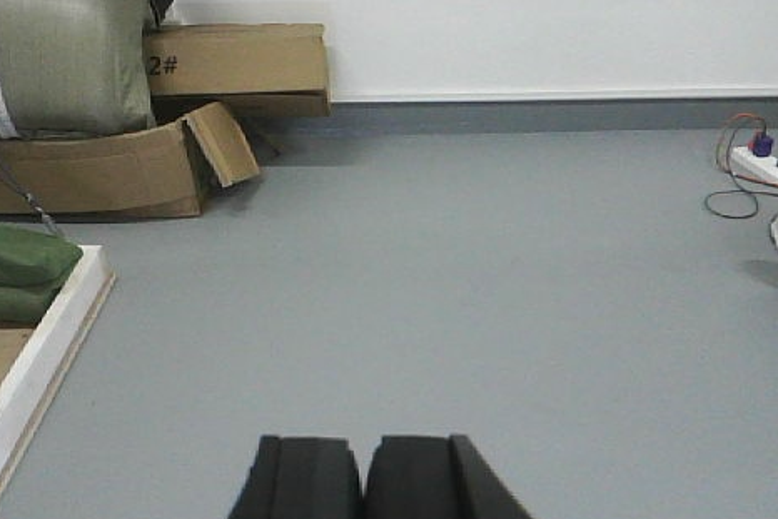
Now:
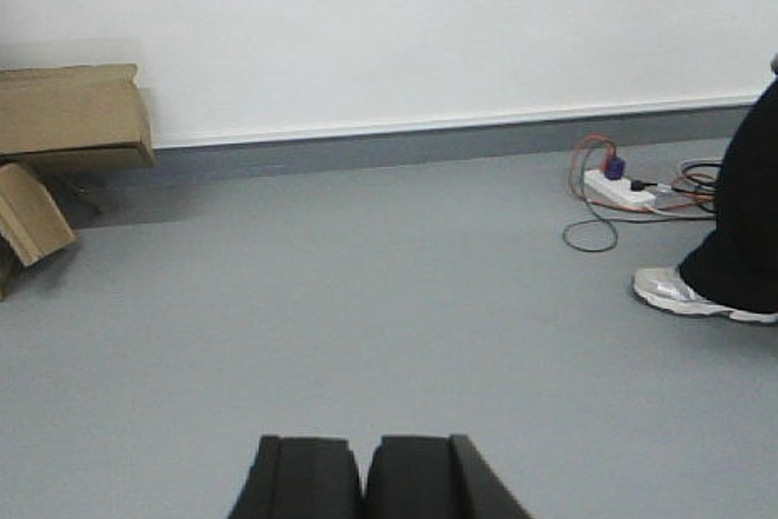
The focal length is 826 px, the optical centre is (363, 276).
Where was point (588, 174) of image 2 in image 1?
[736, 150]
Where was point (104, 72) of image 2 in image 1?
[297, 29]
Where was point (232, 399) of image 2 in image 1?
[391, 307]
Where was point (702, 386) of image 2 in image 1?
out of view
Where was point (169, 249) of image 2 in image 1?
[338, 188]
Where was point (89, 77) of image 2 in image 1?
[284, 32]
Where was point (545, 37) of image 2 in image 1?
[704, 17]
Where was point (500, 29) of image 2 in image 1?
[660, 7]
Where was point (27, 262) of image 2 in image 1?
[224, 184]
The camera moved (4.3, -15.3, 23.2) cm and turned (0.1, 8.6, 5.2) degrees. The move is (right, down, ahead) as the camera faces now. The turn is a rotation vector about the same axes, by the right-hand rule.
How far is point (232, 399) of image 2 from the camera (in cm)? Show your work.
Same point in image 1: (391, 307)
Lens distortion: small
With the camera's turn undone = (391, 307) rotated by (-0.1, -8.6, -5.2) degrees = (270, 312)
Parallax in y = 312 − 399 = -87 px
Pixels from centre = 312 − 276 = 36 px
Depth = (focal length × move down − pixels from centre × move ahead) ÷ parallax = (826 × (-15.3) − 36 × 23.2) ÷ (-87) = (-12637.8 − 835.2) ÷ (-87) = -13473 ÷ (-87) = 154.9 cm
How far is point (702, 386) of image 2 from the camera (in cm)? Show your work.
Same point in image 1: out of view, so can't triangulate
Estimated depth ≈ 156.0 cm
